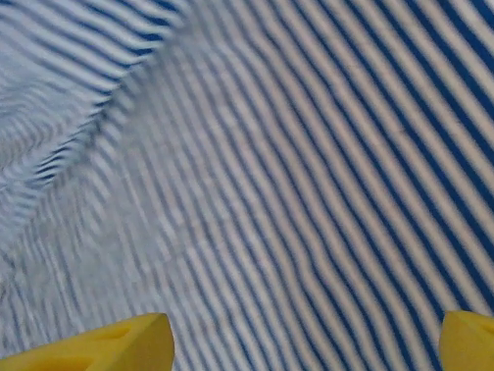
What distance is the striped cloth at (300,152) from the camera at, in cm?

18.1 cm.

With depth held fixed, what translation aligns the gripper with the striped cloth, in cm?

0.1 cm left, 0.7 cm up.

